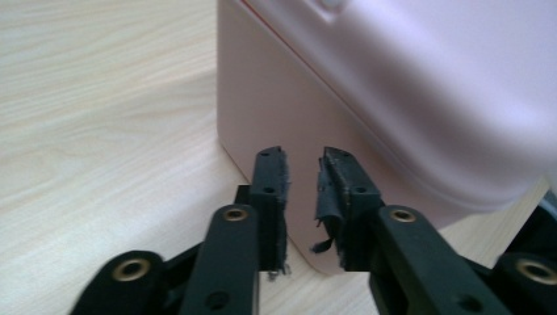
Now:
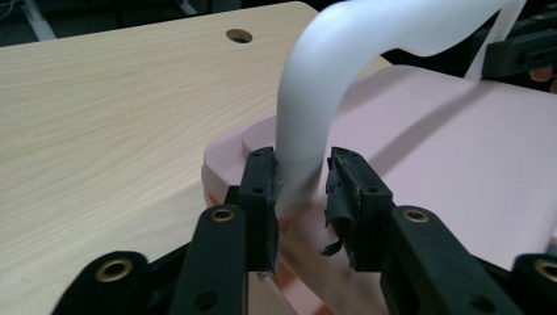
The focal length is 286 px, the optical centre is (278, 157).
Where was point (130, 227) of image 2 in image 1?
[132, 105]
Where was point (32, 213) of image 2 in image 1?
[20, 82]
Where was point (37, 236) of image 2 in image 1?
[25, 104]
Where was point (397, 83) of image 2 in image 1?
out of view
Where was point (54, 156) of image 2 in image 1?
[48, 32]
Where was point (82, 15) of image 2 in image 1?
out of view
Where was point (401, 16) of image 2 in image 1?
out of view
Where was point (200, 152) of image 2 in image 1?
[214, 43]
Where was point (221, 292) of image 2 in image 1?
on the gripper
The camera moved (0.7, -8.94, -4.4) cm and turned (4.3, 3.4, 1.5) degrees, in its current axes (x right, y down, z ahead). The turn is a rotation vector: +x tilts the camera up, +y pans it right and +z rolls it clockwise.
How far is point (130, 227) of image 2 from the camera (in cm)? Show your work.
Same point in image 1: (132, 105)
Lens distortion: small
Corrected for the turn = (132, 105) rotated by (-4.3, -3.4, -1.5) degrees = (111, 130)
Disparity in y = 130 - 227 = -97 px
Pixels from centre = 130 - 157 = -27 px
Depth = (focal length × move down - pixels from centre × move ahead) / disparity = (286 × (-8.94) - (-27) × (-4.4)) / (-97) = (-2556.84 - 118.8) / (-97) = -2675.64 / (-97) = 27.6 cm
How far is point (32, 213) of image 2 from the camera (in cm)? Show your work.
Same point in image 1: (20, 82)
Lens distortion: small
Corrected for the turn = (20, 82) rotated by (-4.3, -3.4, -1.5) degrees = (-10, 108)
Disparity in y = 108 - 213 = -105 px
Pixels from centre = 108 - 157 = -49 px
Depth = (focal length × move down - pixels from centre × move ahead) / disparity = (286 × (-8.94) - (-49) × (-4.4)) / (-105) = (-2556.84 - 215.6) / (-105) = -2772.44 / (-105) = 26.4 cm
